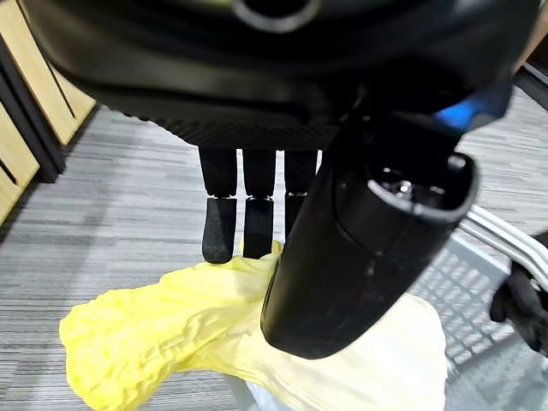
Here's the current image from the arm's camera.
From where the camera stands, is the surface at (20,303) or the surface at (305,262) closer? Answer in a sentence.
The surface at (305,262) sits closer.
